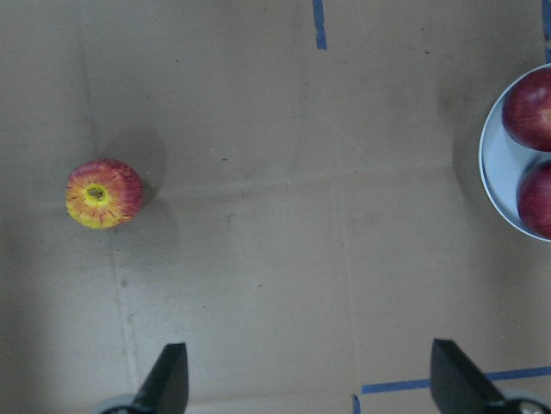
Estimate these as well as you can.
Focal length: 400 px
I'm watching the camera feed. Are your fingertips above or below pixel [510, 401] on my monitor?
Above.
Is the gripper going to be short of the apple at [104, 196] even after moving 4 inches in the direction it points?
Yes.
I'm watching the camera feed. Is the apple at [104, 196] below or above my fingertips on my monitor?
Above.
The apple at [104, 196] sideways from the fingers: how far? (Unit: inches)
Left by 6.9 inches.
